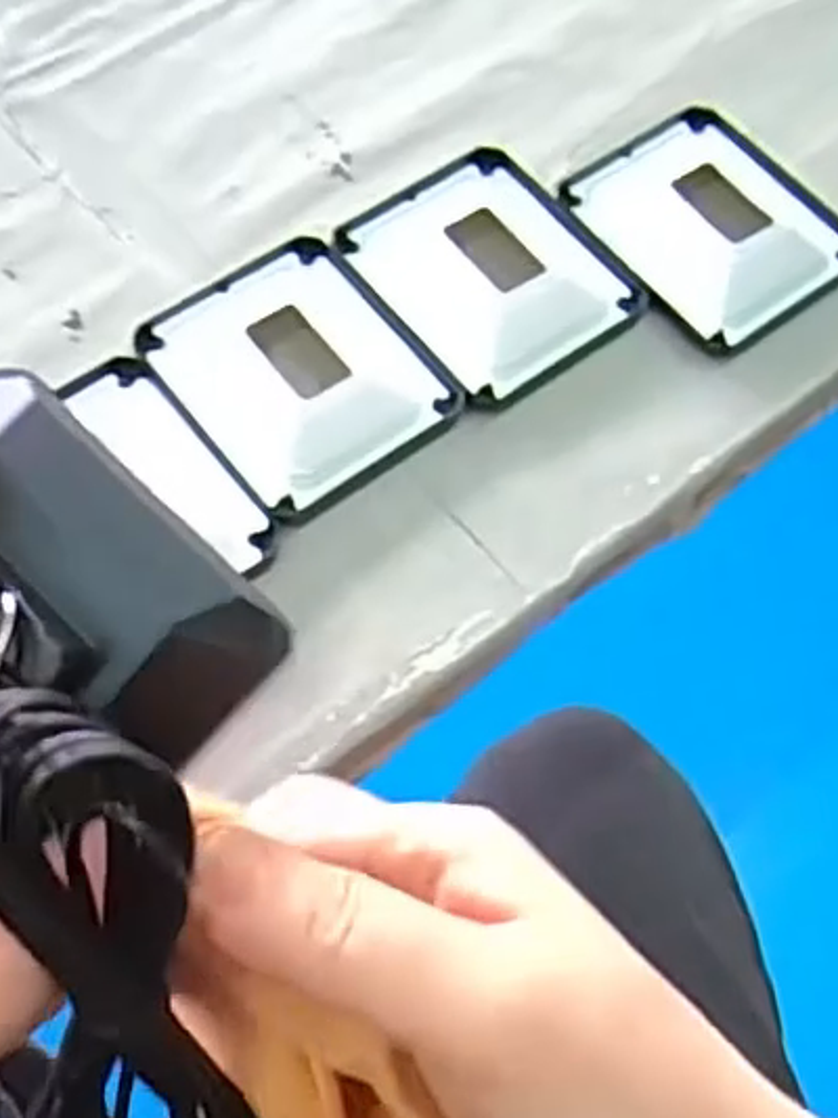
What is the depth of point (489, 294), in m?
0.365
